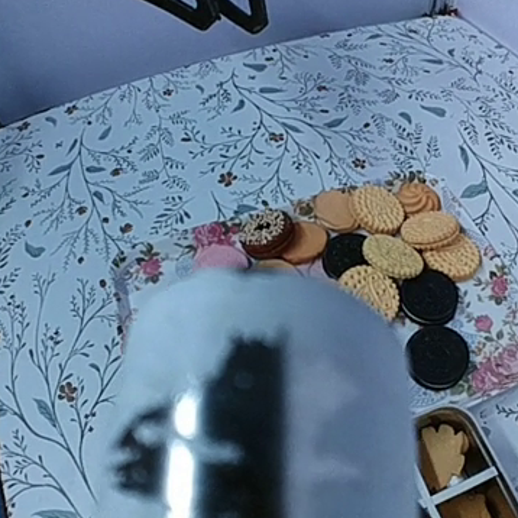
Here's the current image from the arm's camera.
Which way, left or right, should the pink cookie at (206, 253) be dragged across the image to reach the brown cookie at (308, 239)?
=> Right.
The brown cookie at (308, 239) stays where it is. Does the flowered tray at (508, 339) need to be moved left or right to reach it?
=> Left.
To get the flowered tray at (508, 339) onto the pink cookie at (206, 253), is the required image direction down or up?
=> Up.
